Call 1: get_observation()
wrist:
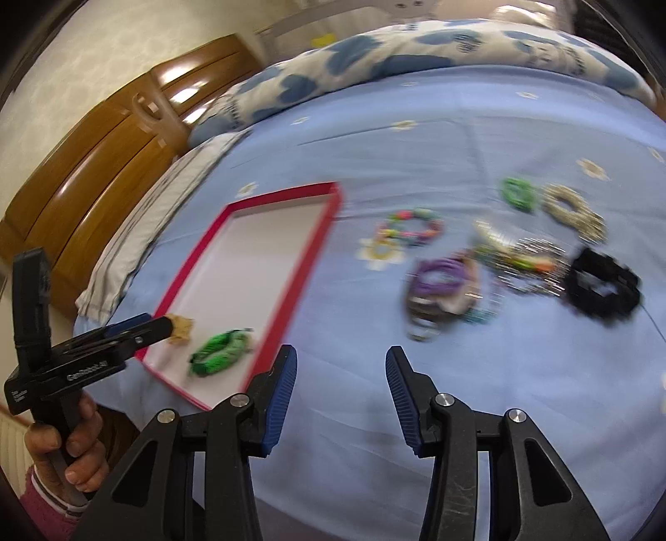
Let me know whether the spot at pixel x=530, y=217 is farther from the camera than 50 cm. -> No.
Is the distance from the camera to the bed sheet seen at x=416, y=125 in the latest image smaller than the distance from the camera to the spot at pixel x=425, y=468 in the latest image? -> No.
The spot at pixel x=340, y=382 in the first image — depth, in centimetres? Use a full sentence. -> In camera coordinates, the spot at pixel x=340, y=382 in the first image has a depth of 18.1 cm.
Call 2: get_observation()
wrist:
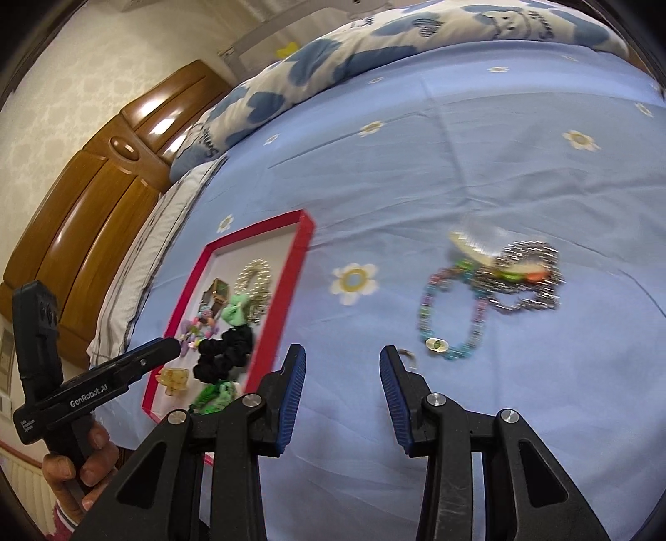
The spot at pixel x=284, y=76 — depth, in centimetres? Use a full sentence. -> Seen from the camera, the spot at pixel x=284, y=76 lies at a depth of 61.4 cm.
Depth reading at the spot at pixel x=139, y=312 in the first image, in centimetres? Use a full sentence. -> The spot at pixel x=139, y=312 in the first image sits 36.0 cm from the camera.
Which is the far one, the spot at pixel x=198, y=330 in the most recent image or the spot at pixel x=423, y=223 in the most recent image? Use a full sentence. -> Comparing the spot at pixel x=198, y=330 in the most recent image with the spot at pixel x=423, y=223 in the most recent image, the object at greater depth is the spot at pixel x=198, y=330 in the most recent image.
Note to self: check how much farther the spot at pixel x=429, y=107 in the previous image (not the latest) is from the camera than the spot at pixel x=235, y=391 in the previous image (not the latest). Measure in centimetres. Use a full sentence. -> The distance from the camera to the spot at pixel x=429, y=107 in the previous image (not the latest) exceeds that to the spot at pixel x=235, y=391 in the previous image (not the latest) by 19.4 cm.
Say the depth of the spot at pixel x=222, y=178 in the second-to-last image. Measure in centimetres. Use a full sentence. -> Relative to the camera, the spot at pixel x=222, y=178 in the second-to-last image sits at a depth of 56.6 cm.
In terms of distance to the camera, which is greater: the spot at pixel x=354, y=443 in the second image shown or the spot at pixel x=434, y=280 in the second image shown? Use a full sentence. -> Of the pair the spot at pixel x=354, y=443 in the second image shown and the spot at pixel x=434, y=280 in the second image shown, the one farther out is the spot at pixel x=434, y=280 in the second image shown.
